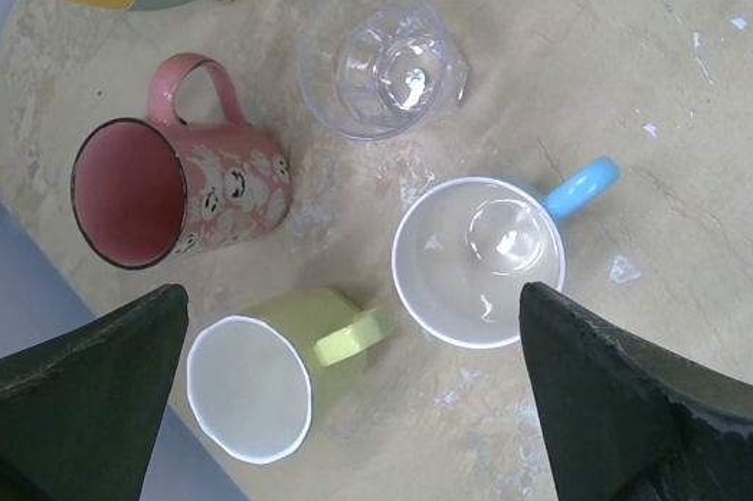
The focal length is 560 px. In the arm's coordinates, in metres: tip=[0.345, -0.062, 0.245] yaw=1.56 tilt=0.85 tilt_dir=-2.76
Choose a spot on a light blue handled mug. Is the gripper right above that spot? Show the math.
Light blue handled mug: pixel (480, 236)
Spot straight below the gripper: (507, 222)
Offset right in the image ≈ -0.018 m
Offset up in the image ≈ -0.010 m
Image right, in the arm's axes = (cos(yaw), sin(yaw)) = (cos(1.56), sin(1.56)) = (0.011, 1.000)
Image up, in the arm's axes = (-sin(yaw), cos(yaw)) = (-1.000, 0.011)
Move = offset right * image right + offset up * image up = -0.018 * (0.011, 1.000) + (-0.010) * (-1.000, 0.011) = (0.010, -0.018) m
Goal = tip + move = (0.345, -0.062) + (0.010, -0.018) = (0.355, -0.080) m
Length of the move = sqrt(0.010^2 + (-0.018)^2) = 0.021 m
Lined up (within 0.02 m)? 0.021 >= 0.02, so no
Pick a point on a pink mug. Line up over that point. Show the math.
Pink mug: pixel (166, 189)
Spot straight below the gripper: (507, 222)
Offset right in the image ≈ -0.231 m
Offset up in the image ≈ 0.019 m
Image right, in the arm's axes = (cos(yaw), sin(yaw)) = (cos(1.56), sin(1.56)) = (0.011, 1.000)
Image up, in the arm's axes = (-sin(yaw), cos(yaw)) = (-1.000, 0.011)
Move = offset right * image right + offset up * image up = -0.231 * (0.011, 1.000) + 0.019 * (-1.000, 0.011) = (-0.022, -0.231) m
Goal = tip + move = (0.345, -0.062) + (-0.022, -0.231) = (0.323, -0.293) m
Length of the move = sqrt((-0.022)^2 + (-0.231)^2) = 0.232 m
Lined up before moving (within 0.02 m)? 0.232 >= 0.02, so no
